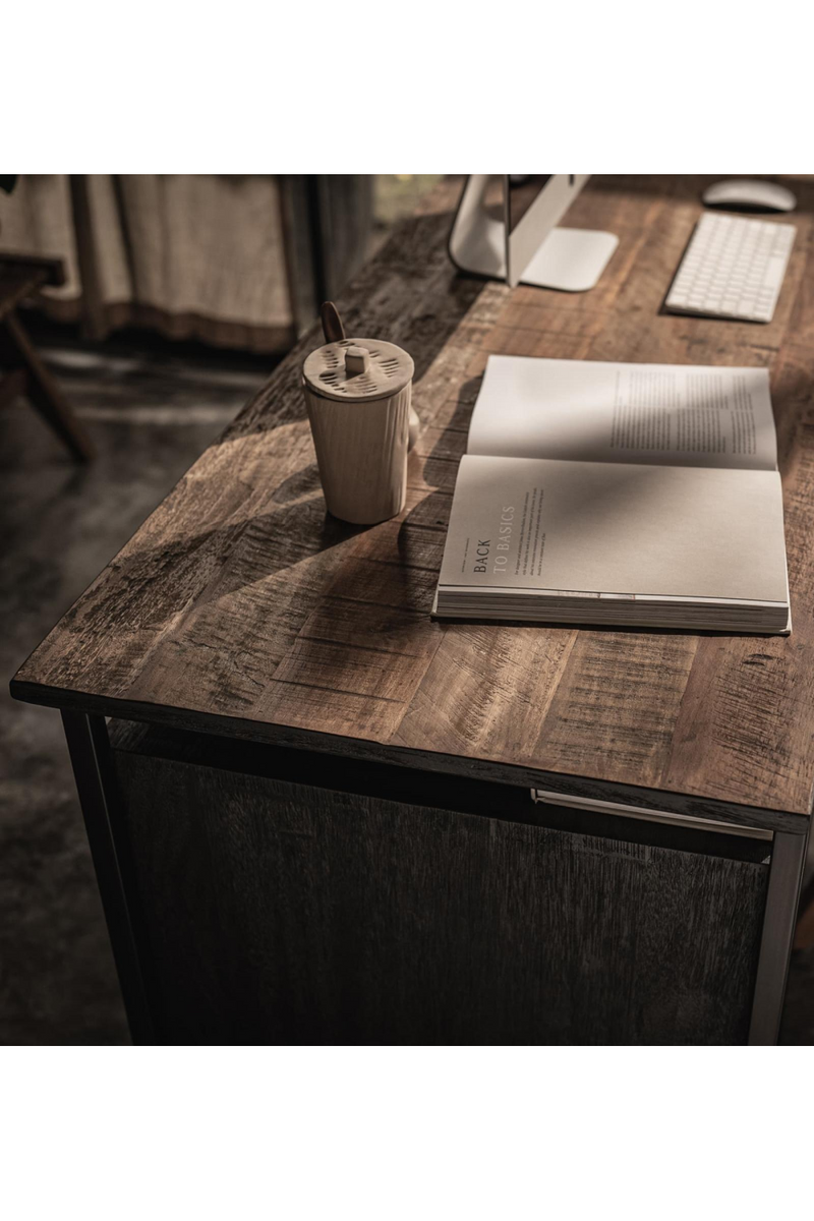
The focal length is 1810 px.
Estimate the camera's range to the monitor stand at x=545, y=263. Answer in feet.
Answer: 6.6
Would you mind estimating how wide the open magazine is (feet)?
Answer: 0.9
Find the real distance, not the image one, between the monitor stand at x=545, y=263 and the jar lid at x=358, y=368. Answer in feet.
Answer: 1.8
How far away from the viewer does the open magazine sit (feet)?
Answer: 5.2
